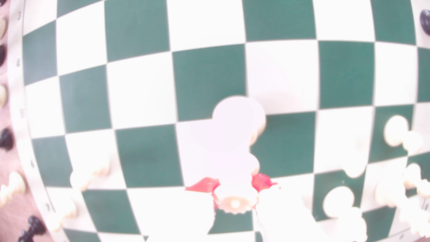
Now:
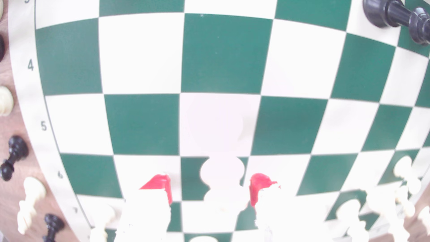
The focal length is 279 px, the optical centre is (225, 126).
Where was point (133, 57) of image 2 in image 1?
[71, 43]
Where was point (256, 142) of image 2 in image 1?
[177, 106]
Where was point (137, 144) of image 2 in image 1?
[79, 121]
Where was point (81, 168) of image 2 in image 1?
[46, 154]
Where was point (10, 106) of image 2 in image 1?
[1, 100]
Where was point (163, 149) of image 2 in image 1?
[98, 123]
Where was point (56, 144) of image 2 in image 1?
[29, 131]
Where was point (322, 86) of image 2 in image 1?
[226, 32]
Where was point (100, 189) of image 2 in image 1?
[61, 178]
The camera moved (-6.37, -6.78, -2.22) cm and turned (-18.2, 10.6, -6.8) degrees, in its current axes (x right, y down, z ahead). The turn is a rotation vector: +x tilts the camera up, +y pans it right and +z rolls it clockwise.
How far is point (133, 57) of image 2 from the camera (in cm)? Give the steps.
Match in image 1: (71, 43)
Lens distortion: too large to triangulate
Depth ≈ 11.4 cm
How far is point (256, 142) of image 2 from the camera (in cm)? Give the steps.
Match in image 1: (177, 106)
Lens distortion: small
Corrected for the turn = (177, 106) rotated by (18.2, -10.6, 6.8) degrees = (123, -2)
Disparity in y = -2 − 142 = -144 px
Pixels from centre = -2 − 126 = -128 px
Depth = (focal length × move down − pixels from centre × move ahead) ÷ disparity = (279 × (-6.78) − (-128) × (-2.22)) ÷ (-144) = (-1891.62 − 284.16) ÷ (-144) = -2175.78 ÷ (-144) = 15.1 cm
